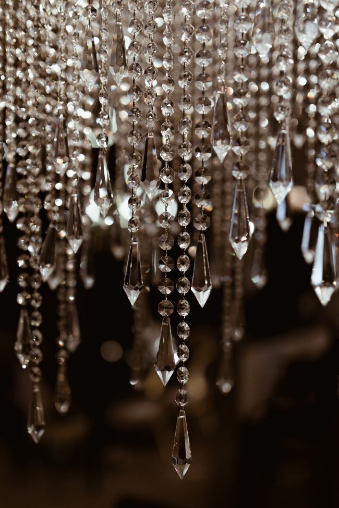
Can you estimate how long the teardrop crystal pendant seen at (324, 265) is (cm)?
5.2 cm
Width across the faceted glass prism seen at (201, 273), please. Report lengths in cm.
1.1 cm
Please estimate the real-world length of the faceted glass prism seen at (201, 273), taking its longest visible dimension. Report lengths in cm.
5.0 cm
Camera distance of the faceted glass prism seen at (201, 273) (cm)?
51.8 cm
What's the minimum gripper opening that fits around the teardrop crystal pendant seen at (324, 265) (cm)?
1.5 cm
